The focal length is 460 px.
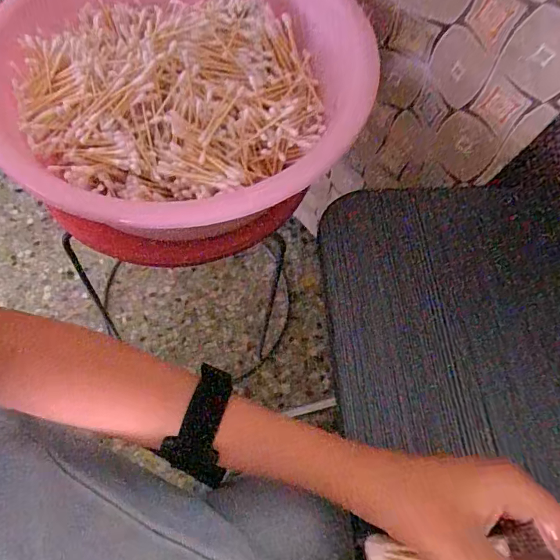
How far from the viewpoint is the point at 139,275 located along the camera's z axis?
0.879m

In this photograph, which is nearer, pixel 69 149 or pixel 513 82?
pixel 69 149

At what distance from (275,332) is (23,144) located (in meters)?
0.582

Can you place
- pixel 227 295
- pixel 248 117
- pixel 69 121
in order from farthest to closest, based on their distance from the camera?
pixel 227 295 > pixel 248 117 > pixel 69 121

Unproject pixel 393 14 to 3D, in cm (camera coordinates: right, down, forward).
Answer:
(9.6, -24.2, 45.8)

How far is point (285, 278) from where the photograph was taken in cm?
91.5

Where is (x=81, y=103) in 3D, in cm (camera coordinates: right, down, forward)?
(-17.1, -15.0, 37.6)

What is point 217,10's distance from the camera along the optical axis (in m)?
0.447

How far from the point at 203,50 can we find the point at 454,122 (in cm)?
25.6

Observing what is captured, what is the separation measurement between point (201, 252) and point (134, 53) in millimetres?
180

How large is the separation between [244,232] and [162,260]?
86mm

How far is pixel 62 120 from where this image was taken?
0.376m

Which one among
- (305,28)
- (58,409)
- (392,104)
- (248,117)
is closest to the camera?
(58,409)

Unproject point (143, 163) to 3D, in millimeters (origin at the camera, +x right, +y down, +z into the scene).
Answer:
(-116, -95, 369)

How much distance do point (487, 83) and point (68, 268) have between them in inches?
29.39

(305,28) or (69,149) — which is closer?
(69,149)

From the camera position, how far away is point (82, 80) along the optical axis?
0.378 meters

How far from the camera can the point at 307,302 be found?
886 mm

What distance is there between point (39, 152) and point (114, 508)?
0.292 meters

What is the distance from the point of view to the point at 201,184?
374mm

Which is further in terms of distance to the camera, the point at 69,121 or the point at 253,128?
the point at 253,128

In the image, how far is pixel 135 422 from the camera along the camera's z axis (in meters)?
0.266

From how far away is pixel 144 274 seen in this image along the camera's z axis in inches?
34.93
